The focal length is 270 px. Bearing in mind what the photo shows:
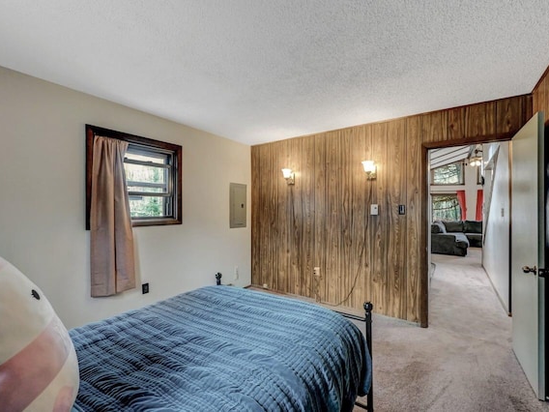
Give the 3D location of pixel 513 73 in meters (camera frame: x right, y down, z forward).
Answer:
(1.97, -1.08, 2.13)

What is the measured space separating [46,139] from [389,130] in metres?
3.52

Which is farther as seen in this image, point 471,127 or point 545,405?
point 471,127

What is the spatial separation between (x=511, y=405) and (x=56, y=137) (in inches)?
164

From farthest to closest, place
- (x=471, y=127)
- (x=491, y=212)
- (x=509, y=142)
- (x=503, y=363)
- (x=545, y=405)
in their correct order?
(x=491, y=212) → (x=509, y=142) → (x=471, y=127) → (x=503, y=363) → (x=545, y=405)

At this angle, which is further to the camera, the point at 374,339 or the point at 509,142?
the point at 509,142

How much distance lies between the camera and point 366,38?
173cm

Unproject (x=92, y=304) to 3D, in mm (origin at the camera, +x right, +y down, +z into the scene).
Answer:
(-1760, 952, 2670)

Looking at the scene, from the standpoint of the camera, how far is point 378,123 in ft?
11.0

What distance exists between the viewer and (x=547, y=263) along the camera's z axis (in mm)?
1932

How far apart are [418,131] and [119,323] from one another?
3.36 meters

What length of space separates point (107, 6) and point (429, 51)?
80.8 inches

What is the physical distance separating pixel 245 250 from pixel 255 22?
134 inches

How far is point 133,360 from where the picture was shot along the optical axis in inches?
49.7

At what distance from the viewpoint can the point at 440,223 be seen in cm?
812

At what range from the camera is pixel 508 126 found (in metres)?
2.59

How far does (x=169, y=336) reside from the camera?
1.47 m

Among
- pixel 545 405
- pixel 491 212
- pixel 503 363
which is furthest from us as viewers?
pixel 491 212

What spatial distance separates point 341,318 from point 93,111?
291cm

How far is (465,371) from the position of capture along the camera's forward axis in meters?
2.18

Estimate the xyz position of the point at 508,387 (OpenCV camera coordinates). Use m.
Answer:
(1.80, 1.39, 1.98)

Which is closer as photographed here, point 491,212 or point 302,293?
point 302,293

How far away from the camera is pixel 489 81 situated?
7.42ft
